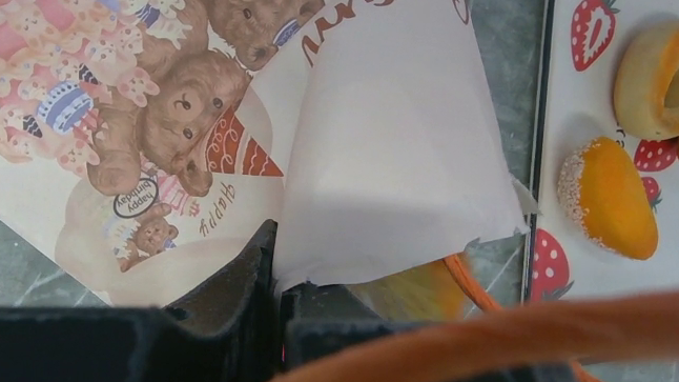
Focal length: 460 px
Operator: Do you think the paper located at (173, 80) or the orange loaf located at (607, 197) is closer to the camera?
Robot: Pretty sure it's the paper.
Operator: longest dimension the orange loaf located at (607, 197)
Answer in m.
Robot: Approximately 0.104 meters.
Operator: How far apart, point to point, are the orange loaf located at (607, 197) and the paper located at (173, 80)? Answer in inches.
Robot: Best guess: 12.7 inches.
